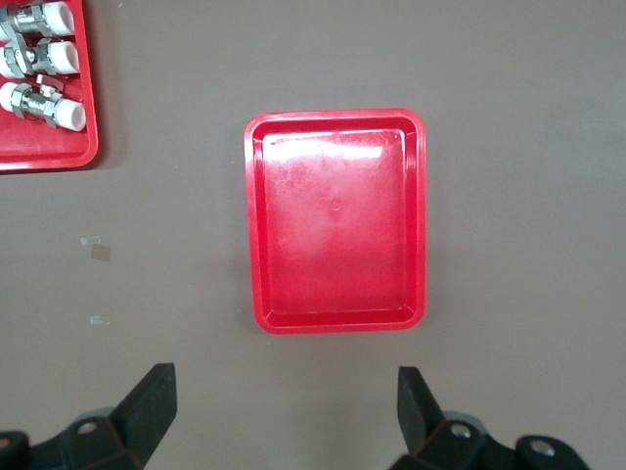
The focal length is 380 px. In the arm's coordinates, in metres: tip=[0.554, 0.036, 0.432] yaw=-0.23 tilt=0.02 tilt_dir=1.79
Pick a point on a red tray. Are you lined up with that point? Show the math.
Red tray: pixel (335, 178)
Going straight down, the gripper lands at: (308, 248)
Error right in the picture ≈ 0.044 m
Error up in the picture ≈ 0.108 m
Picture right, in the arm's axes = (cos(yaw), sin(yaw)) = (cos(-0.23), sin(-0.23)) = (0.974, -0.228)
Picture up, in the arm's axes = (-sin(yaw), cos(yaw)) = (0.228, 0.974)
Move = error right * picture right + error up * picture up = 0.044 * (0.974, -0.228) + 0.108 * (0.228, 0.974) = (0.067, 0.095) m
Goal = tip + move = (0.554, 0.036) + (0.067, 0.095) = (0.621, 0.131) m
Length of the move = sqrt(0.067^2 + 0.095^2) = 0.116 m
Lined up (within 0.02 m)? 0.116 >= 0.02, so no
